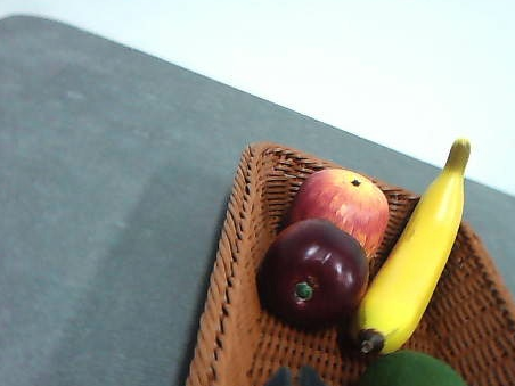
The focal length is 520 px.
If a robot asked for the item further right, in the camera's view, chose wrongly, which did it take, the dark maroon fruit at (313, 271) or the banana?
the dark maroon fruit
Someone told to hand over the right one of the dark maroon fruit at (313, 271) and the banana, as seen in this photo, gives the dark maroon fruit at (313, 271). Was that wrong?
yes
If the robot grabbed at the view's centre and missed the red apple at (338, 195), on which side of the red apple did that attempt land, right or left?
left
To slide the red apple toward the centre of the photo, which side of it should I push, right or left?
right
